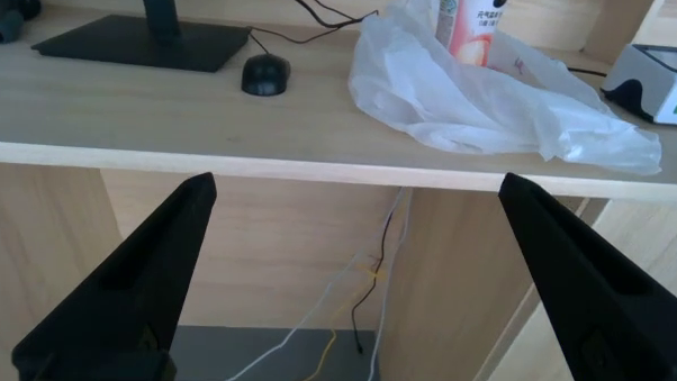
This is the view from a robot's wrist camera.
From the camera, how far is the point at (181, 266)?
9.9 centimeters
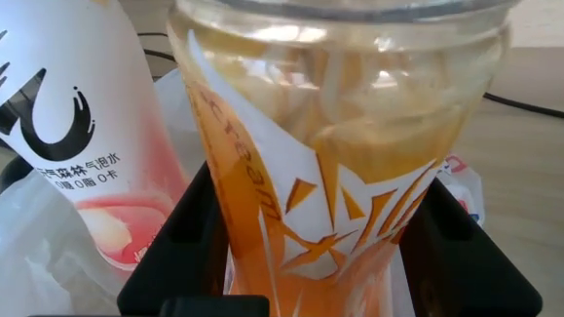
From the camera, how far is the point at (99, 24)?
11.5 centimeters
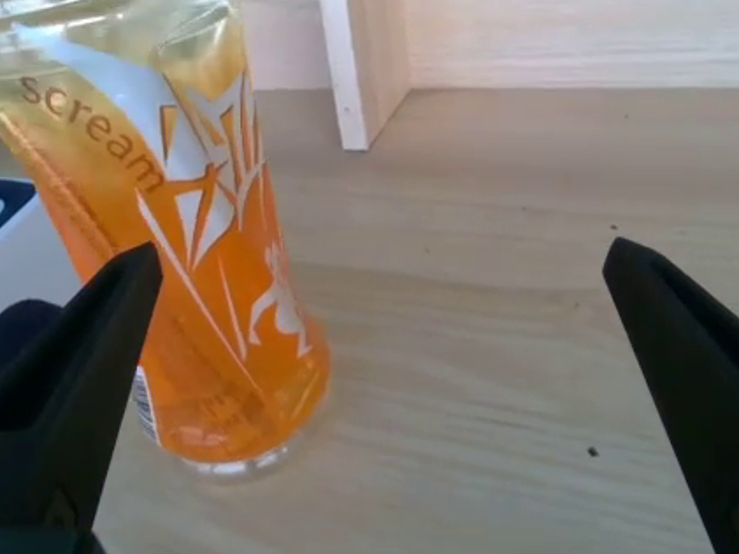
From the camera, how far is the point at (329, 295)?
26.5 centimeters
